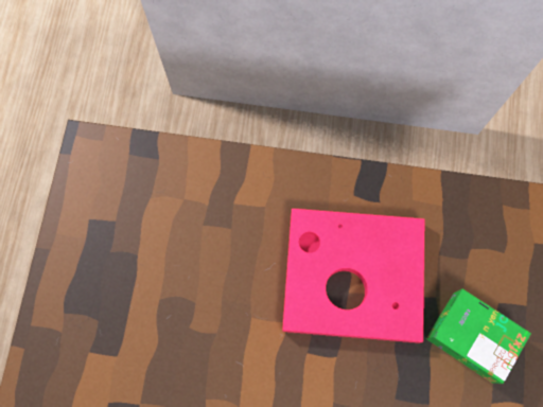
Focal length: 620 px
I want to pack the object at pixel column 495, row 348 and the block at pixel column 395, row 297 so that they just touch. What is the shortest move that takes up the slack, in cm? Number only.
0.9

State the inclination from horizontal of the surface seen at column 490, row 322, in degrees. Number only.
0

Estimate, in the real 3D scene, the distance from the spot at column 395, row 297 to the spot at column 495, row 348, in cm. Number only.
13.3

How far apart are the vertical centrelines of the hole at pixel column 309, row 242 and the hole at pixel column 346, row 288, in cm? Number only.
7.6

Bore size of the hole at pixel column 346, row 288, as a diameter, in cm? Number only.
5.4

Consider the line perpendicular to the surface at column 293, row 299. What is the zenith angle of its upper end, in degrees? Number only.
0

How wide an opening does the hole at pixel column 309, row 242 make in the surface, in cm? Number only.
2.8

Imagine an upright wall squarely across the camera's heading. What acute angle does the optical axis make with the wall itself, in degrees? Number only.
16

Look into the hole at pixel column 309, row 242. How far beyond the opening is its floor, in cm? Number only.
1.4

